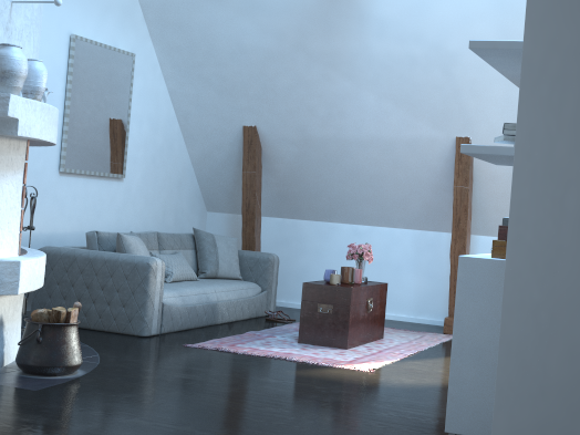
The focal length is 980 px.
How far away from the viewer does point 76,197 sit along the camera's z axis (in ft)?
29.0

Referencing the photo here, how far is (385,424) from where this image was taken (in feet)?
16.8

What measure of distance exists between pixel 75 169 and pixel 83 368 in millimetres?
2938

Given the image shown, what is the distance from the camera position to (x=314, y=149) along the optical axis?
9864mm

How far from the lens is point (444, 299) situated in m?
9.93

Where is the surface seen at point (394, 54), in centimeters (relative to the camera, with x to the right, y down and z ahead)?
(94, -146, 877)

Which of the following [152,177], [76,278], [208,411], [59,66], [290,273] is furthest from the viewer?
[290,273]

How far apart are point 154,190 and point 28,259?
13.3 ft

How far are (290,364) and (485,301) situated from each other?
7.64ft

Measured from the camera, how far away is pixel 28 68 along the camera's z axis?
19.2 ft

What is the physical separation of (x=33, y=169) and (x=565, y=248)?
641 cm

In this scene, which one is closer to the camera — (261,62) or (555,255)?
(555,255)

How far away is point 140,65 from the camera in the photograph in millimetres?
9579

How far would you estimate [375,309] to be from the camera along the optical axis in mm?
8330

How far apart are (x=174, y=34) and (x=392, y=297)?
3437mm

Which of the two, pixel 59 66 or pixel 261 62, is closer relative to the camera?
pixel 59 66

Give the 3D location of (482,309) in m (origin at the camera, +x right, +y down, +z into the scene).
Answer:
(0.95, 0.45, 4.81)

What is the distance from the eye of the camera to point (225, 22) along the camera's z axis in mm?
9247

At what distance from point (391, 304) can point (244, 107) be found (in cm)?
253

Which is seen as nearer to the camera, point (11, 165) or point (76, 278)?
point (11, 165)

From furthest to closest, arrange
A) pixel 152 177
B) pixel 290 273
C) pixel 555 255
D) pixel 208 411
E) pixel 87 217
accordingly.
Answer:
1. pixel 290 273
2. pixel 152 177
3. pixel 87 217
4. pixel 208 411
5. pixel 555 255

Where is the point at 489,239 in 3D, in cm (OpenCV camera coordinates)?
(201, 22, 975)

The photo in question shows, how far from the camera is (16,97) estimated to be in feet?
18.4
